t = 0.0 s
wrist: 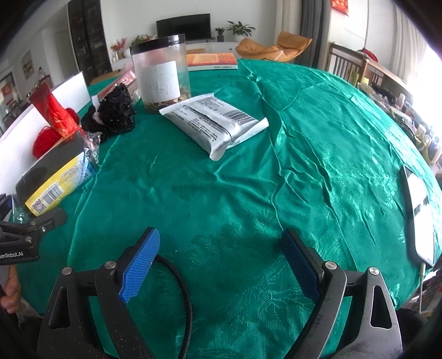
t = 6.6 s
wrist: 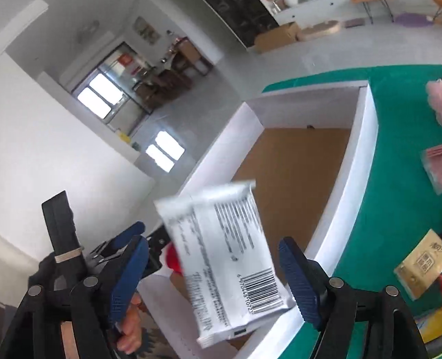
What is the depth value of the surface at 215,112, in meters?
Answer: 2.443
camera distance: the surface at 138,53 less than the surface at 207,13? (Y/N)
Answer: N.
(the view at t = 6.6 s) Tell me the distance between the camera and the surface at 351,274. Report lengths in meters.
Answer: 0.225
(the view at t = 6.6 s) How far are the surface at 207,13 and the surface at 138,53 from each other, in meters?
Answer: 2.345
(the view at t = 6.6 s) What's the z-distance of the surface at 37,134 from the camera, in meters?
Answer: 1.539
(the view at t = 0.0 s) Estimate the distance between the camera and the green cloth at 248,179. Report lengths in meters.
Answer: 0.148
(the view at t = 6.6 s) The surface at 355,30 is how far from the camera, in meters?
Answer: 1.553
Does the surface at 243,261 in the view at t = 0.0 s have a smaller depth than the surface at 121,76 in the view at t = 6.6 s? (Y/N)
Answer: Y.
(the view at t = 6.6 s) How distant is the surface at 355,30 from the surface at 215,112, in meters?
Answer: 2.012
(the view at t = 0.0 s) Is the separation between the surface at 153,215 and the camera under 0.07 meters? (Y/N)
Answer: N.
